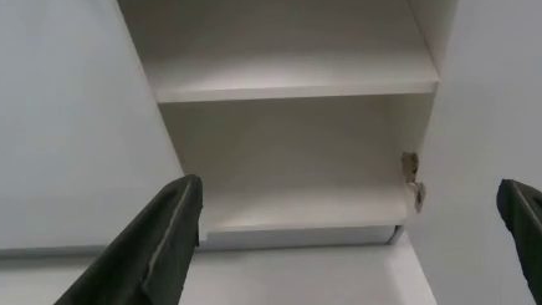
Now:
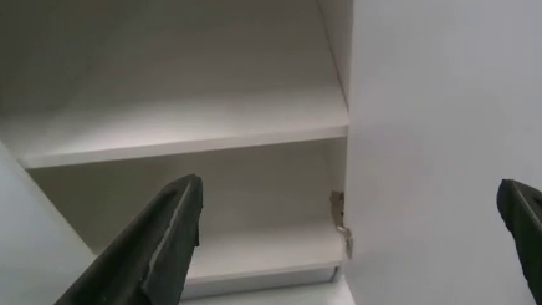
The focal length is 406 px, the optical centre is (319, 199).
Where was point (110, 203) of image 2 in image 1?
[192, 157]
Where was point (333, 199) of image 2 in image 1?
[405, 160]
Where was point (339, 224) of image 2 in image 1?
[411, 181]
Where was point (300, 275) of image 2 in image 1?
[359, 234]
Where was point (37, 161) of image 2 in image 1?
[168, 96]
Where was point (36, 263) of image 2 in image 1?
[137, 198]
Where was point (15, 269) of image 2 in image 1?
[118, 203]
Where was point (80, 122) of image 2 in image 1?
[200, 68]
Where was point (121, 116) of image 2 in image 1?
[235, 65]
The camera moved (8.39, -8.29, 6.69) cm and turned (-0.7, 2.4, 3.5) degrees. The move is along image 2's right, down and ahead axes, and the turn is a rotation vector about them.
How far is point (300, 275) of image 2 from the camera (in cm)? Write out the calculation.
Same point in image 1: (359, 234)
Lens distortion: small
Without the rotation = (359, 234) rotated by (0.7, -2.4, -3.5) degrees = (344, 227)
Parallax in y = 227 − 275 = -48 px
Pixels from centre = 227 − 199 = 28 px
Depth = (focal length × move down − pixels from centre × move ahead) / parallax = (406 × (-8.29) − 28 × 6.69) / (-48) = (-3365.74 − 187.32) / (-48) = -3553.06 / (-48) = 74.0 cm
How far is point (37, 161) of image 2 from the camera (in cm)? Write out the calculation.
Same point in image 1: (168, 96)
Lens distortion: small
Without the rotation = (168, 96) rotated by (0.7, -2.4, -3.5) degrees = (141, 99)
Parallax in x = 141 − 37 = 104 px
Pixels from centre = 141 − 319 = -178 px
Depth = (focal length × move right − pixels from centre × move ahead) / parallax = (406 × 8.39 − (-178) × 6.69) / 104 = (3406.34 − (-1190.82)) / 104 = 4597.16 / 104 = 44.2 cm
